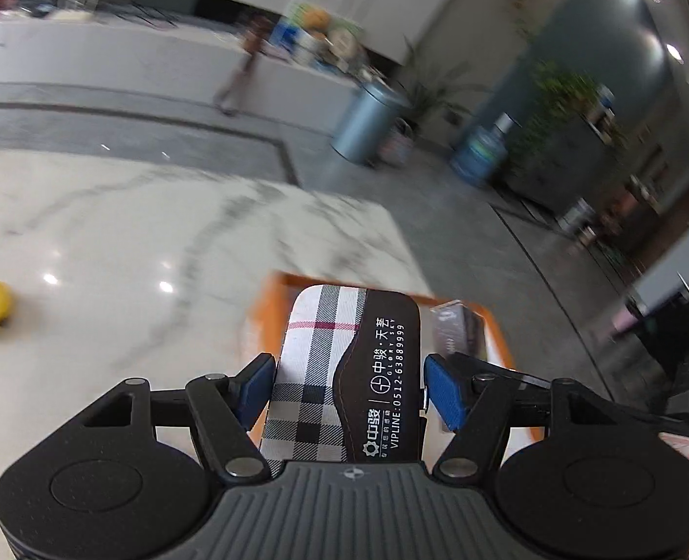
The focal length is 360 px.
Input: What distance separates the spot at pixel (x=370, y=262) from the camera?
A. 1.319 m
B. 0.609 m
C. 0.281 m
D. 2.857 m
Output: B. 0.609 m
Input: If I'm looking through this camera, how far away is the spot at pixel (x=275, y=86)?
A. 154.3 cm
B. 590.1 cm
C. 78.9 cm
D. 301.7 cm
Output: A. 154.3 cm
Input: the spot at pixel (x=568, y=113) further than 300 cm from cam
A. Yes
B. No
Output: B. No
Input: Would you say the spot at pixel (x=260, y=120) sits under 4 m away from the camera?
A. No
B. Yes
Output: B. Yes
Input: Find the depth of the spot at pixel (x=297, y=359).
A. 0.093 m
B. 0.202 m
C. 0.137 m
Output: C. 0.137 m
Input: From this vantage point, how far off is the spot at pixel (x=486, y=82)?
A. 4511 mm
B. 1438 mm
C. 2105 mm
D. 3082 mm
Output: C. 2105 mm
